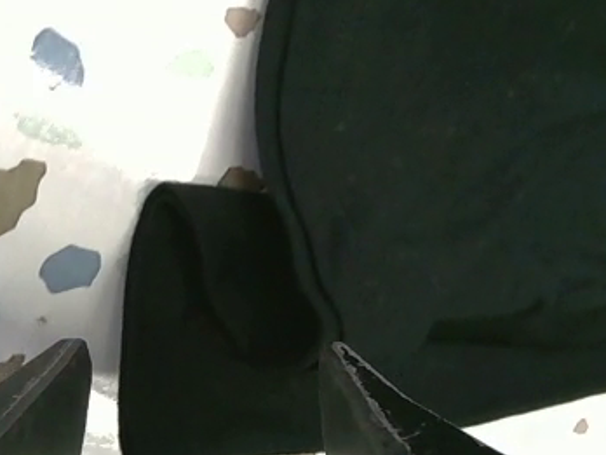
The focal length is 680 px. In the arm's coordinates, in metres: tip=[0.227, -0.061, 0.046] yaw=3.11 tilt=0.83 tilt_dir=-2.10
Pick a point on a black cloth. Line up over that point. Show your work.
Black cloth: pixel (519, 75)
Spot straight below the gripper: (149, 322)
Offset right in the image: about 0.125 m
Offset up in the image: about 0.069 m
Image right, in the arm's axes = (cos(yaw), sin(yaw)) = (cos(3.11), sin(3.11)) = (-1.000, 0.032)
Image up, in the arm's axes = (-sin(yaw), cos(yaw)) = (-0.032, -1.000)
Move = offset right * image right + offset up * image up = 0.125 * (-1.000, 0.032) + 0.069 * (-0.032, -1.000) = (-0.127, -0.065) m
New position = tip + move = (0.227, -0.061) + (-0.127, -0.065) = (0.100, -0.126) m
Length of the move = sqrt((-0.127)^2 + (-0.065)^2) = 0.143 m
Lined up before moving (within 0.02 m)? 0.143 >= 0.02, so no
